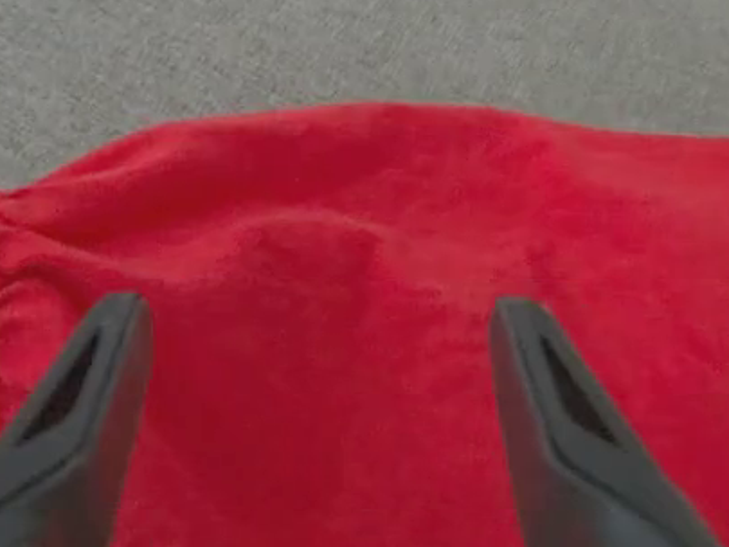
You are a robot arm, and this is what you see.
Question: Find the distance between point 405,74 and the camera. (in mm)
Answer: 271 mm

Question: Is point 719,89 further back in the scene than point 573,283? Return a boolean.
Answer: true

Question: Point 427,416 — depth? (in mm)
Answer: 182 mm

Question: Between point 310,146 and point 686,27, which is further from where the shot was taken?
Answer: point 686,27

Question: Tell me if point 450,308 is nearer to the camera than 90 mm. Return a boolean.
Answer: false

